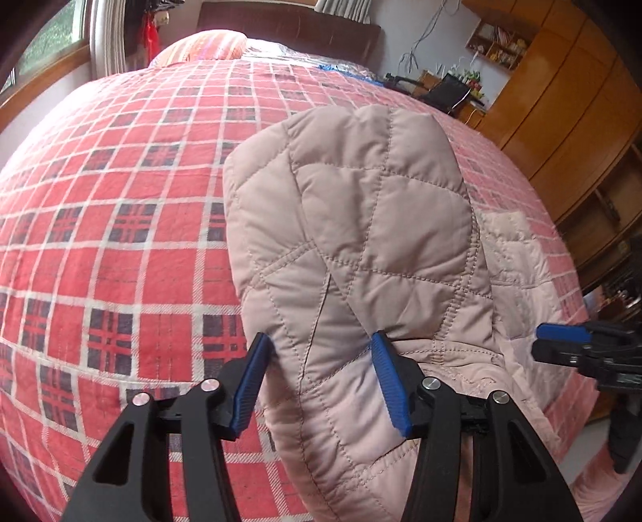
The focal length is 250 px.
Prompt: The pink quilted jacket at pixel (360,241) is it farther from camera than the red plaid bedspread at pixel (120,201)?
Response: No.

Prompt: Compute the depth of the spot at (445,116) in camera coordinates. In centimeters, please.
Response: 59.0 centimeters.

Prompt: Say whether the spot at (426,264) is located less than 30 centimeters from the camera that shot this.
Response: Yes.

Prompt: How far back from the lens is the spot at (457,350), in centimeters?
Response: 11.6 centimeters.

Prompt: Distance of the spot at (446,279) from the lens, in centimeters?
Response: 11.8 centimeters.

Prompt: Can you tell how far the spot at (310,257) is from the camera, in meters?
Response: 0.118 meters.

